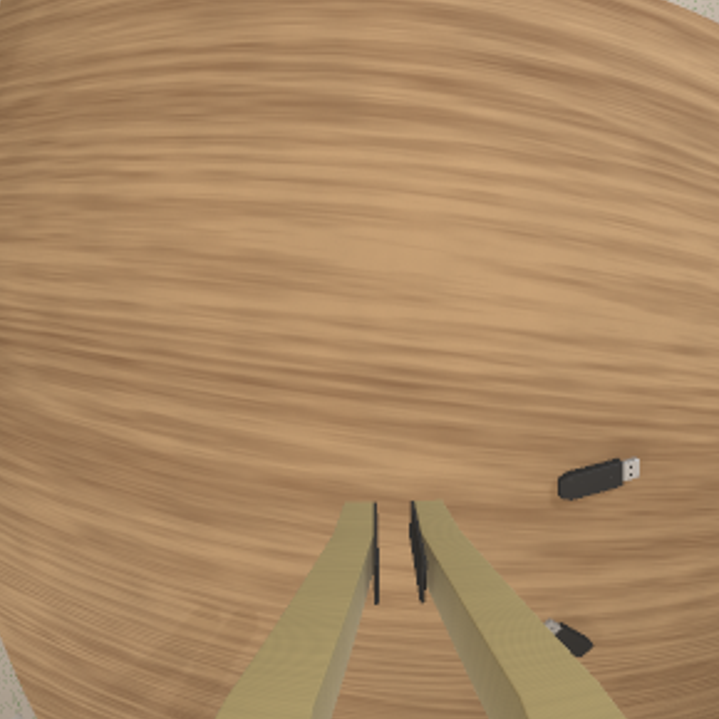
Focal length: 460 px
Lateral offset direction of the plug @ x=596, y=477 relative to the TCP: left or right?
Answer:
The plug @ x=596, y=477 is positioned to the gripper's right.
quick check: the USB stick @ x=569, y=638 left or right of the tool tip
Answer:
For alignment with the USB stick @ x=569, y=638, the direction of travel is right.
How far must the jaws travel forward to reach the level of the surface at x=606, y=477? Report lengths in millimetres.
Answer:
Measured along the approach axis, the fingertips are short of the surface at x=606, y=477 by 97 millimetres.
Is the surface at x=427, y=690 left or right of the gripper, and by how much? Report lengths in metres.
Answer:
The lateral shift required before the jaws line up with the surface at x=427, y=690 is 0.038 metres to the right.
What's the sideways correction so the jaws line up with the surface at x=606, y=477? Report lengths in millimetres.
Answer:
The lateral offset of the surface at x=606, y=477 from the gripper fingertips is 129 millimetres to the right.
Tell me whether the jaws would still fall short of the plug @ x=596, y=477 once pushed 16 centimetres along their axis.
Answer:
No
